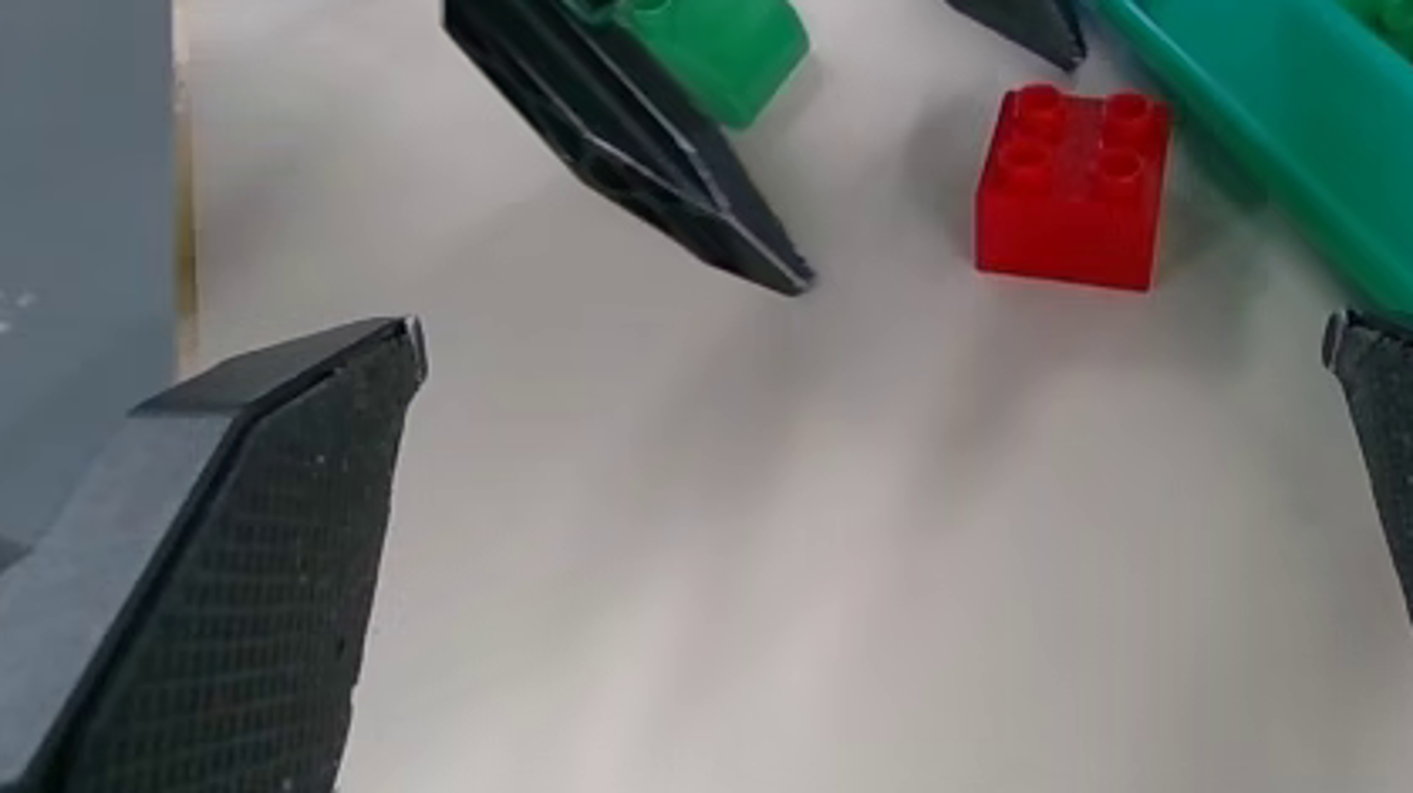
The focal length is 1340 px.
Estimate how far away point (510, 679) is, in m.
0.193
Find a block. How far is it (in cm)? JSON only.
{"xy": [1074, 187], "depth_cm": 22.9}
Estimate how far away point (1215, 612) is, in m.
0.188
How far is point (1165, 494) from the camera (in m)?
0.204
